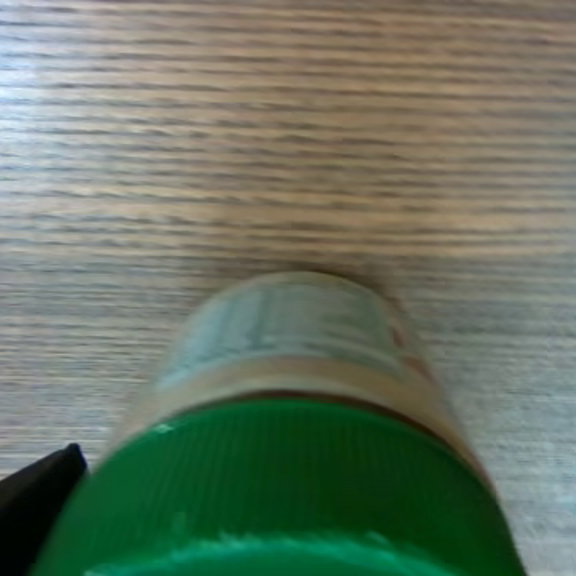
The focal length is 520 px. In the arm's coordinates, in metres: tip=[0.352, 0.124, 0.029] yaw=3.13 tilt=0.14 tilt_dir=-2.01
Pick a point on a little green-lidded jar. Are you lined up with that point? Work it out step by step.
Little green-lidded jar: at (295, 360)
Where the gripper would land: (328, 376)
Offset right in the image: about -0.006 m
Offset up in the image: about 0.027 m
Image right, in the arm's axes = (cos(yaw), sin(yaw)) = (cos(3.13), sin(3.13)) = (-1.000, 0.012)
Image up, in the arm's axes = (-sin(yaw), cos(yaw)) = (-0.012, -1.000)
Move = offset right * image right + offset up * image up = -0.006 * (-1.000, 0.012) + 0.027 * (-0.012, -1.000) = (0.006, -0.027) m
New position = tip + move = (0.352, 0.124) + (0.006, -0.027) = (0.358, 0.097) m
Length of the move = sqrt(0.006^2 + (-0.027)^2) = 0.028 m
Lined up (within 0.02 m)? 0.028 >= 0.02, so no
